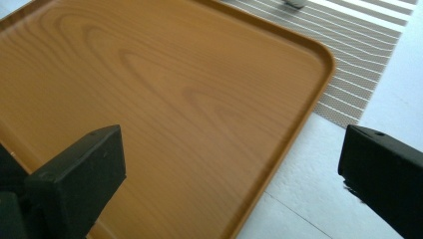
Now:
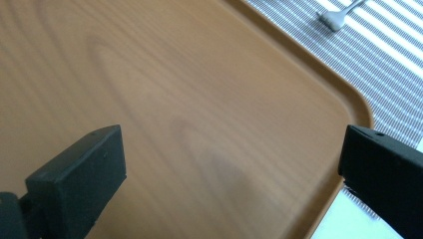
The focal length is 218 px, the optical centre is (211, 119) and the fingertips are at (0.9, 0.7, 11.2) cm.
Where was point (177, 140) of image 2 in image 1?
[189, 101]
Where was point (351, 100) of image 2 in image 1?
[317, 51]
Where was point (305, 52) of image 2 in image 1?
[275, 26]
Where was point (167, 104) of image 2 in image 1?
[178, 80]
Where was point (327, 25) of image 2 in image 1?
[292, 6]
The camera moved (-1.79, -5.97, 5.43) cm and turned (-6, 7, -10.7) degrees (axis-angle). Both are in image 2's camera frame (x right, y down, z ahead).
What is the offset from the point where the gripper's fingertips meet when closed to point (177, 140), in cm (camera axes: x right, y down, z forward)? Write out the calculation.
In image 1: (189, 101)
Lens distortion: small
Without the rotation = (189, 101) rotated by (6, -7, 10.7) degrees = (167, 71)
Shift in y = 71 - 140 = -69 px
Pixels from centre = 71 - 119 = -48 px
Depth = (focal length * move down - pixels from centre * move ahead) / shift = (218 * (-5.97) - (-48) * 5.43) / (-69) = (-1301.46 - (-260.64)) / (-69) = -1040.82 / (-69) = 15.1 cm
Right of the camera = (x - centre x) * depth / focal length = (177 - 211) * 15.1 / 218 = -2.4 cm
Down from the camera = (y - centre y) * depth / focal length = (140 - 119) * 15.1 / 218 = 1.5 cm
From the fingertips = (right, down, depth) - fingertips = (-2.4, 1.5, 15.1) - (0.9, 0.7, 11.2) = (-3.3, 0.8, 3.9) cm
Between the fingers? no
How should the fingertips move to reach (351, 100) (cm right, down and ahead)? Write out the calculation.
In image 1: (317, 51)
Lens distortion: small
Without the rotation = (317, 51) rotated by (6, -7, 10.7) degrees = (301, 48)
Shift in y = 48 - 100 = -52 px
Pixels from centre = 48 - 119 = -71 px
Depth = (focal length * move down - pixels from centre * move ahead) / shift = (218 * (-5.97) - (-71) * 5.43) / (-52) = (-1301.46 - (-385.53)) / (-52) = -915.93 / (-52) = 17.6 cm
Right of the camera: about 11.5 cm
Down from the camera: about -1.6 cm
From the fingertips = (right, down, depth) - fingertips = (11.5, -1.6, 17.6) - (0.9, 0.7, 11.2) = (10.6, -2.3, 6.4) cm
Between the fingers? no
